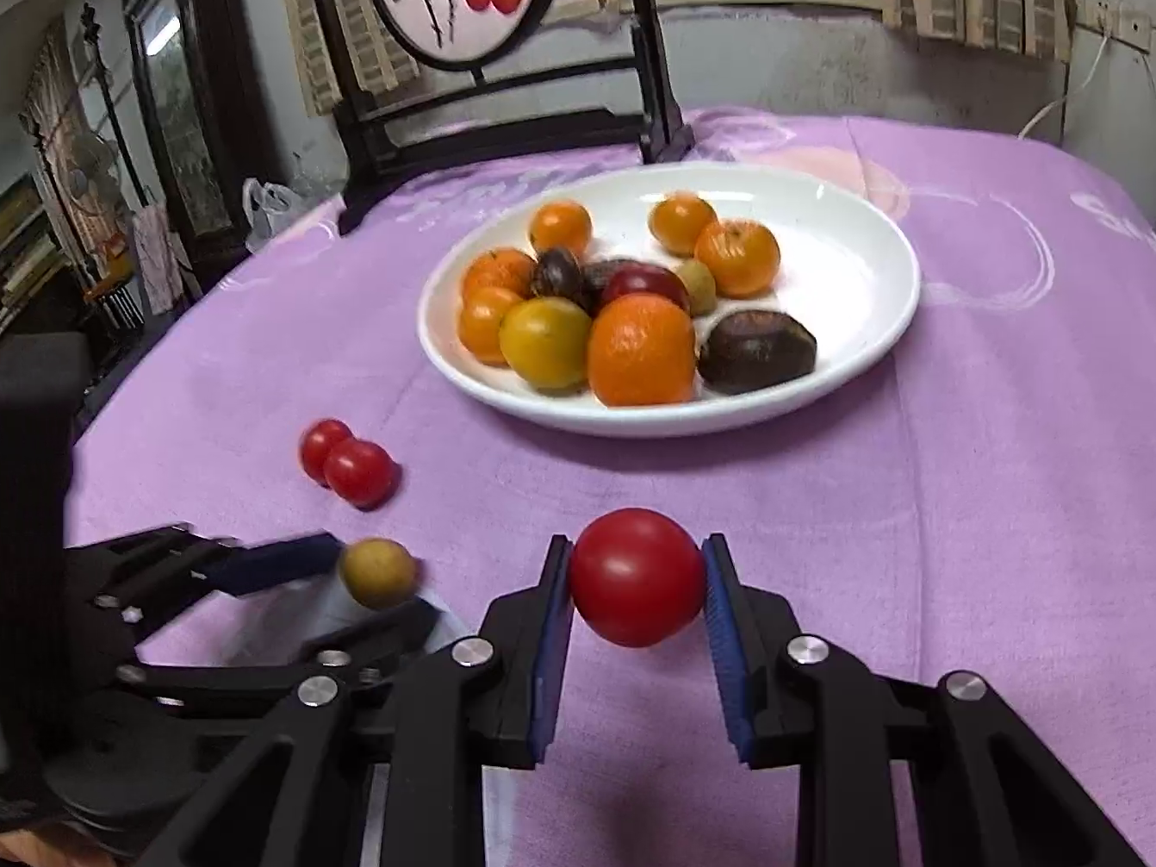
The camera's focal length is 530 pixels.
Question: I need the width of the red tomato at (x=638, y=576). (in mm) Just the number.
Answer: 29

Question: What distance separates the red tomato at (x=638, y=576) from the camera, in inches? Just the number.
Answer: 4.0

